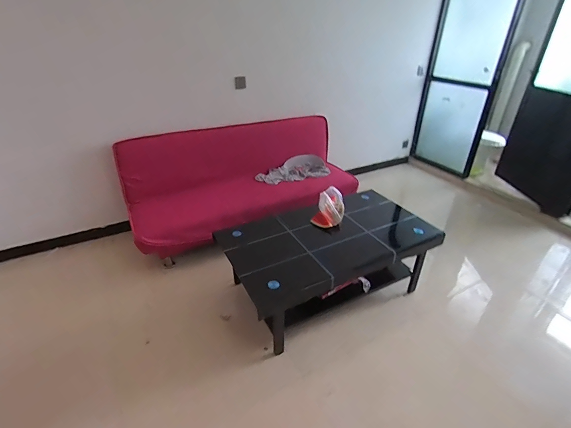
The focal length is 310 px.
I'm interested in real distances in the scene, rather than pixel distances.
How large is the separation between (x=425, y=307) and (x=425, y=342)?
21.9 cm

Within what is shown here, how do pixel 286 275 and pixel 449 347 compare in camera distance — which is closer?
pixel 286 275

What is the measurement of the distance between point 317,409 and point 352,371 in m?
0.28

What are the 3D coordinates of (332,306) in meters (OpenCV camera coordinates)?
(0.277, 0.543, 1.846)

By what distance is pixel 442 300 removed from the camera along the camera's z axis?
6.850 feet

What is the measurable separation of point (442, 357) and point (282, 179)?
1.73 meters

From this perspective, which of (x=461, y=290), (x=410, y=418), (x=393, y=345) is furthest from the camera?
(x=461, y=290)

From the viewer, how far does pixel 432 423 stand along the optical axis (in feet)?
5.32

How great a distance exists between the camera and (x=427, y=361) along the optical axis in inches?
71.41

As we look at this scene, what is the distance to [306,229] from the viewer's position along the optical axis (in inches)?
77.93

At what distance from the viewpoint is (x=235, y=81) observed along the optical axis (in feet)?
8.82

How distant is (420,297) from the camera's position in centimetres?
205.8

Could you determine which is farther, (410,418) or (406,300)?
(406,300)

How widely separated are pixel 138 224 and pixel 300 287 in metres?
1.26

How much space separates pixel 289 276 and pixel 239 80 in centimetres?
180.5

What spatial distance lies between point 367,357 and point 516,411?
2.445ft

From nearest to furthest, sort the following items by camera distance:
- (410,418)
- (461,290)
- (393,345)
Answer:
(410,418), (393,345), (461,290)

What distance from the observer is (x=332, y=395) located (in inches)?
66.01

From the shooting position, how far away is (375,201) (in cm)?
225.4

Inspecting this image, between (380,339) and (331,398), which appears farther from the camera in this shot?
(380,339)

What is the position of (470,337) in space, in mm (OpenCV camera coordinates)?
(1154, 769, 1963)

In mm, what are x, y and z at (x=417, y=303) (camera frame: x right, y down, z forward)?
(852, 580, 2031)

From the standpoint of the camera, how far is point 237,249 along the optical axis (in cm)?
178.8
